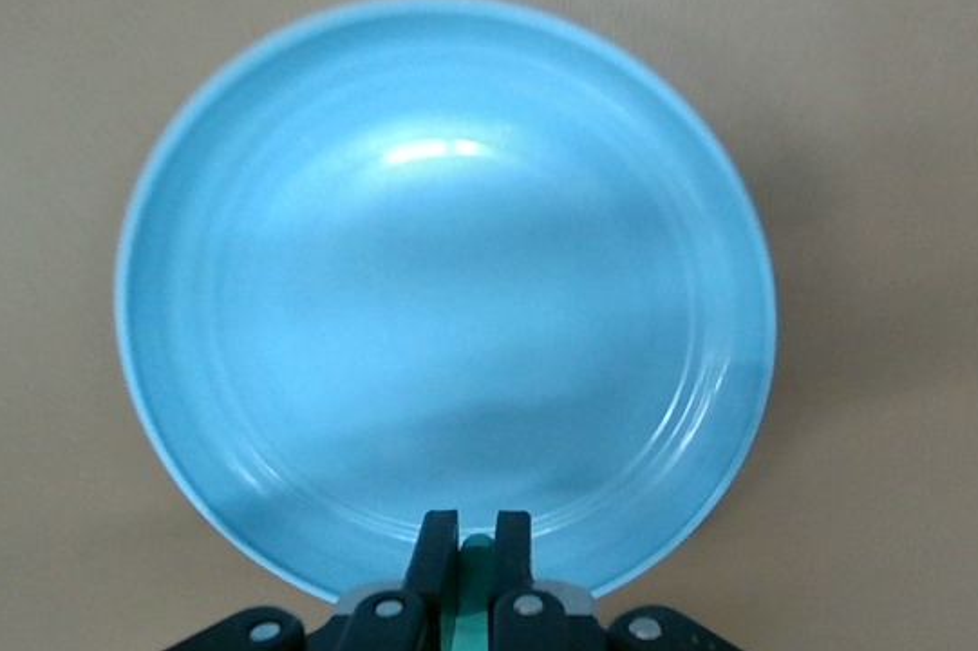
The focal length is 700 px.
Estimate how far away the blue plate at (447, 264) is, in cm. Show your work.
True size ≈ 19.3 cm
Opposite edges: (116, 303), (772, 290)
Size in pixels = √((772 − 116)² + (303 − 290)²) = 656 px
Depth = focal length × true size / size in pixels = 700 × 19.3 / 656 = 20.6 cm
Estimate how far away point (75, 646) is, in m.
0.273
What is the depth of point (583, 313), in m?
0.223
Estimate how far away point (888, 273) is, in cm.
22.4
